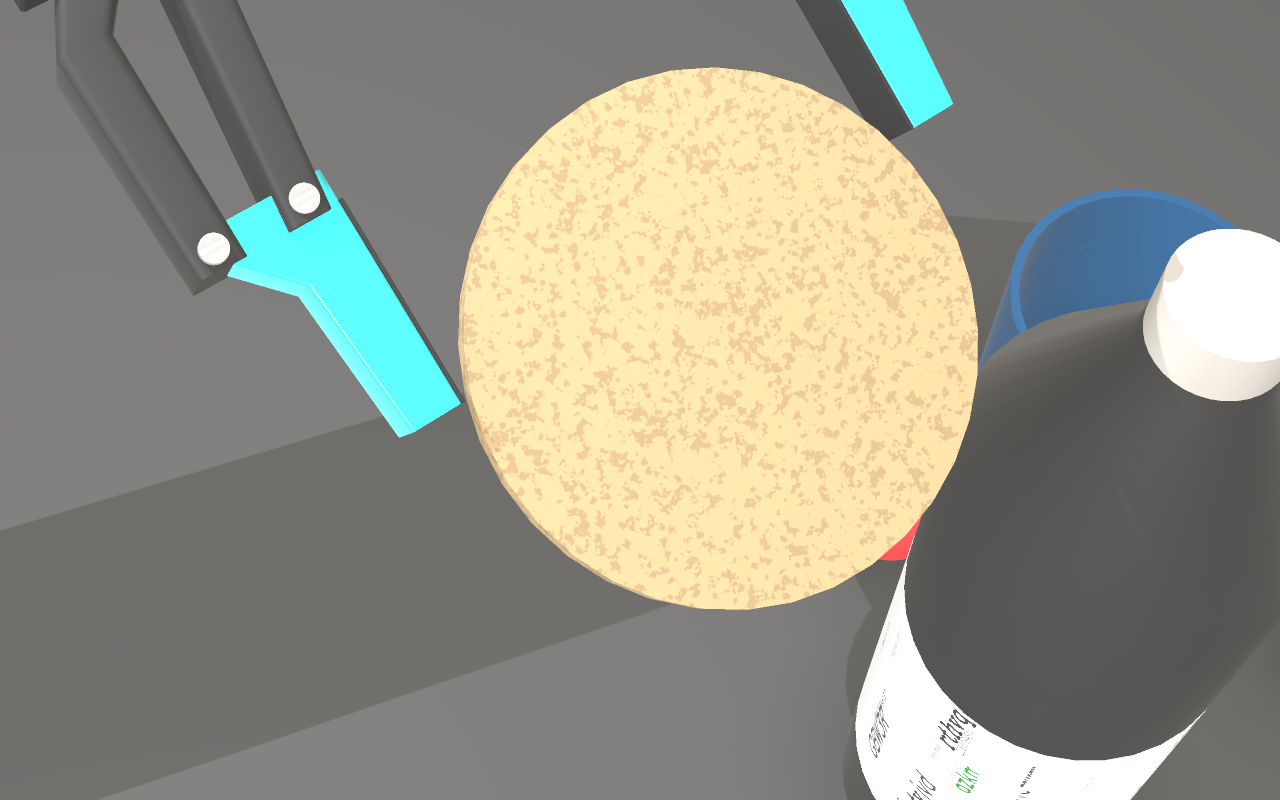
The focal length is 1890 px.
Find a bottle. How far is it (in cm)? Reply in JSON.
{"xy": [1089, 548], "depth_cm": 40.4}
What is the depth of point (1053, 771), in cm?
49.2
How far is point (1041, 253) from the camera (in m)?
0.646
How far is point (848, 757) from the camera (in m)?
0.624
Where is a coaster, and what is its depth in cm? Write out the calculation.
Position in the image: (718, 339)
Edges: (596, 97), (839, 583)
Size in the image = sqrt((839 - 596)^2 + (583 - 97)^2) = 543 px
Physical size: about 8.6 cm
Distance = focal length * physical size / size in the image = 1890 * 8.6 / 543 = 29.9 cm
